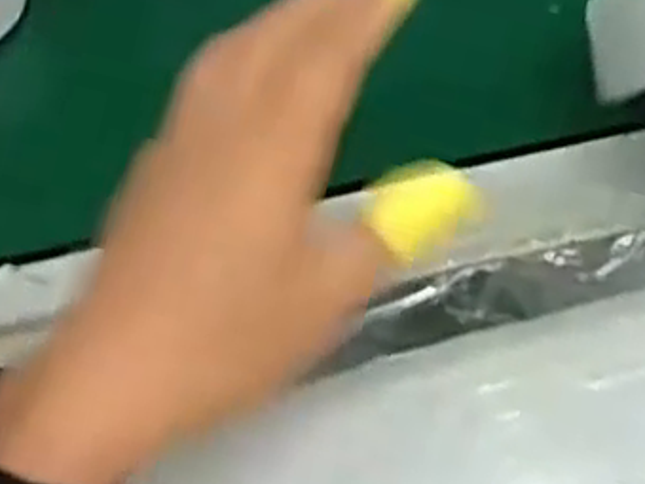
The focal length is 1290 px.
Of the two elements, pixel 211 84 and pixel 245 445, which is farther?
pixel 245 445

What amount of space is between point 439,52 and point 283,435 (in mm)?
475

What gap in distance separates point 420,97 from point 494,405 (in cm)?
45.6

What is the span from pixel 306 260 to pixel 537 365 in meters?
0.128

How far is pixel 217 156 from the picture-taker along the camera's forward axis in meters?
0.353

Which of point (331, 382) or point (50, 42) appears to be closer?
point (331, 382)

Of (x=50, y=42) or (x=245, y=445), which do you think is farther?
(x=50, y=42)

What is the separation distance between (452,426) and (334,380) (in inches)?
1.64

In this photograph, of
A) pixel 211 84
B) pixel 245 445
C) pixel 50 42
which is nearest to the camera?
pixel 211 84

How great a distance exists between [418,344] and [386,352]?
12 millimetres

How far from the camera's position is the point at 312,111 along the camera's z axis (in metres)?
0.357

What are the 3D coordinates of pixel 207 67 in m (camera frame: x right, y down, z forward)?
(-0.034, -0.051, 0.372)

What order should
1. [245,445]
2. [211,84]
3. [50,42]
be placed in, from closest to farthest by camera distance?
[211,84] → [245,445] → [50,42]

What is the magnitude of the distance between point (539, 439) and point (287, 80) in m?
0.156

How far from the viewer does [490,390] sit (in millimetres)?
441

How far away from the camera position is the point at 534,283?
46.3 cm

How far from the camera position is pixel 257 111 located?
356 millimetres

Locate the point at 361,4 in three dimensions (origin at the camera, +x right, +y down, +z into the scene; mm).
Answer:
(11, -69, 372)

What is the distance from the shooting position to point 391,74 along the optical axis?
857 millimetres

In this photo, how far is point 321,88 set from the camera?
1.178ft

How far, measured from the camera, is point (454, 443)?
1.416 ft

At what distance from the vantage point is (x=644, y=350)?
0.451 metres

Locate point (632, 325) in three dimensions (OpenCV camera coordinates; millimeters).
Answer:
(108, 29, 456)
